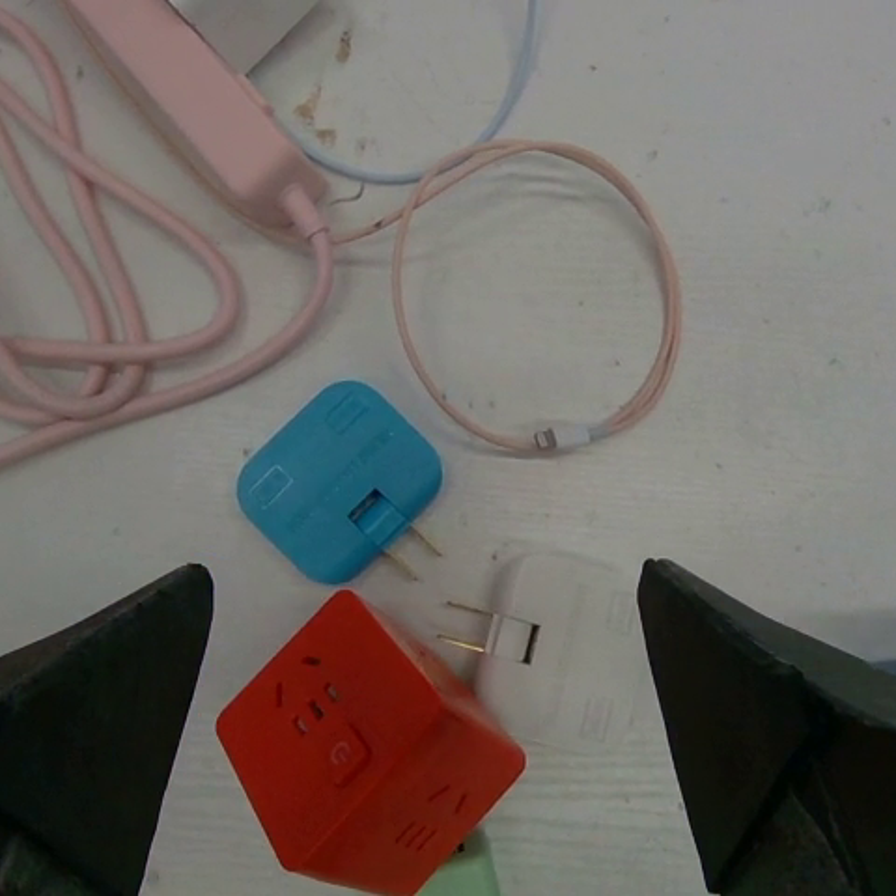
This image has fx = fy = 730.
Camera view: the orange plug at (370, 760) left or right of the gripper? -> The answer is left.
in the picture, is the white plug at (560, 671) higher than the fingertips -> No.
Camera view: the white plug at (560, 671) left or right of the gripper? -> The answer is right.
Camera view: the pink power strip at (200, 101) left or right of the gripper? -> The answer is left.
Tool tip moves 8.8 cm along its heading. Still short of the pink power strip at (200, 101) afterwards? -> yes
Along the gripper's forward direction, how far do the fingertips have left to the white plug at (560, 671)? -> Still 3.2 cm.
